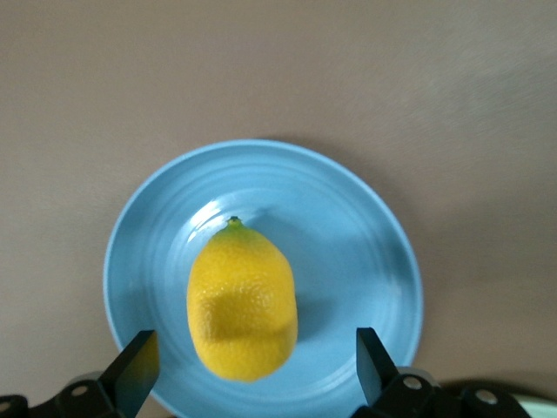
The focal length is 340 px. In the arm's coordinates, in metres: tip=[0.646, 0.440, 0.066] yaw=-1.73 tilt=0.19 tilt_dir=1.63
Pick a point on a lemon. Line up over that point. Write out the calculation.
Lemon: pixel (242, 315)
Going straight down, the gripper lands at: (259, 331)
Gap right in the picture ≈ -0.008 m
Gap up in the picture ≈ 0.009 m
Picture right, in the arm's axes = (cos(yaw), sin(yaw)) = (cos(-1.73), sin(-1.73)) = (-0.159, -0.987)
Picture up, in the arm's axes = (-sin(yaw), cos(yaw)) = (0.987, -0.159)
Move = gap right × picture right + gap up × picture up = -0.008 × (-0.159, -0.987) + 0.009 × (0.987, -0.159) = (0.010, 0.006) m
Goal = tip + move = (0.646, 0.440) + (0.010, 0.006) = (0.656, 0.446) m
Distance to move = √(0.010² + 0.006²) = 0.012 m
Lined up before the move (within 0.02 m)? 0.012 < 0.02, so yes
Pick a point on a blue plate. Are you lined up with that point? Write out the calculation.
Blue plate: pixel (345, 246)
Going straight down, the gripper lands at: (259, 331)
Gap right in the picture ≈ 0.042 m
Gap up in the picture ≈ 0.031 m
Picture right, in the arm's axes = (cos(yaw), sin(yaw)) = (cos(-1.73), sin(-1.73)) = (-0.159, -0.987)
Picture up, in the arm's axes = (-sin(yaw), cos(yaw)) = (0.987, -0.159)
Move = gap right × picture right + gap up × picture up = 0.042 × (-0.159, -0.987) + 0.031 × (0.987, -0.159) = (0.024, -0.046) m
Goal = tip + move = (0.646, 0.440) + (0.024, -0.046) = (0.670, 0.394) m
Distance to move = √(0.024² + (-0.046)²) = 0.052 m
Lined up (within 0.02 m)? 0.052 ≥ 0.02, so no
